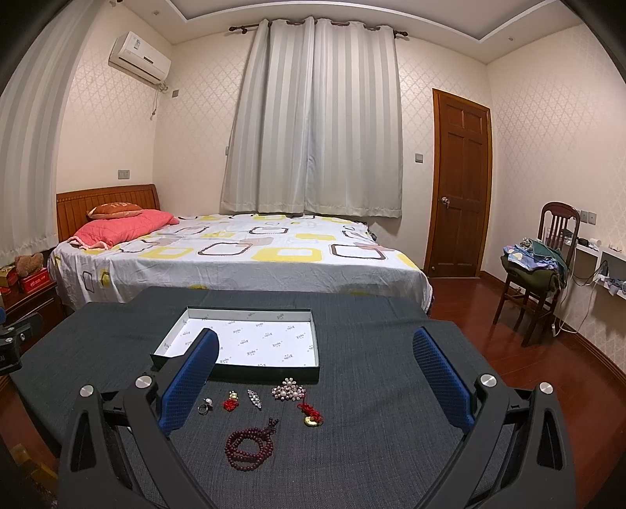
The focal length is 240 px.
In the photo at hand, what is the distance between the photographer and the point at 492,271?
7.379ft

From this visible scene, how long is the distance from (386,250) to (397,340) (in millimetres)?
618

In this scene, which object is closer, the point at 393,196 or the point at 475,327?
the point at 475,327

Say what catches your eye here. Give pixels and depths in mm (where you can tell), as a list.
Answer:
- small ring [205,407]
- empty box [243,340]: 494 mm
- red bead bracelet [248,446]

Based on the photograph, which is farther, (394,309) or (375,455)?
(394,309)

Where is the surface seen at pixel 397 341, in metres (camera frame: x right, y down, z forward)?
(0.187, 0.180, 0.506)

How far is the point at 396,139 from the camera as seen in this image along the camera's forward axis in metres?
1.944

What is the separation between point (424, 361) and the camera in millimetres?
99

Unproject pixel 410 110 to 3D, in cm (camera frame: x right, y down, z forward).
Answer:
(93.9, -151.2, 189.9)

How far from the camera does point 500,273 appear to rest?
82.59 inches

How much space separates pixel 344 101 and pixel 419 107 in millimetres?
799

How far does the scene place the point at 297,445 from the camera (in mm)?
261

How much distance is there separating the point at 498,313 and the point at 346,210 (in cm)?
155.2

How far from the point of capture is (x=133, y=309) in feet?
1.830

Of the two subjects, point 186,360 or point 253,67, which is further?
point 253,67

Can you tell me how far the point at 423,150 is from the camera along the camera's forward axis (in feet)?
6.645

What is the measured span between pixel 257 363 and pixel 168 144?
8.337 feet

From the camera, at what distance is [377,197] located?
2.085 m
